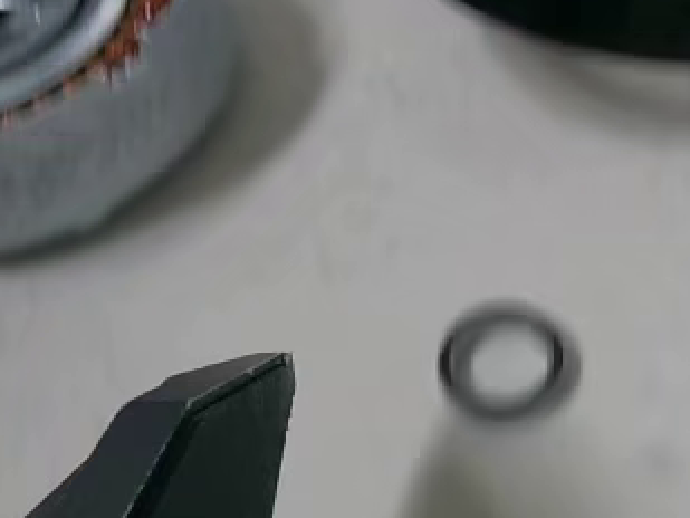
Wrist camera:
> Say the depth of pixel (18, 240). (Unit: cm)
16.5 cm
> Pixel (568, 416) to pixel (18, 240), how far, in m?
0.100 m
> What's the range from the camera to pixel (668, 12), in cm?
14.5 cm
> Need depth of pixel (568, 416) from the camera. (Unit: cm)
13.0 cm
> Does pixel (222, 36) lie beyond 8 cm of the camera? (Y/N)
Y
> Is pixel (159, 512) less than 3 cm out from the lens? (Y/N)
N
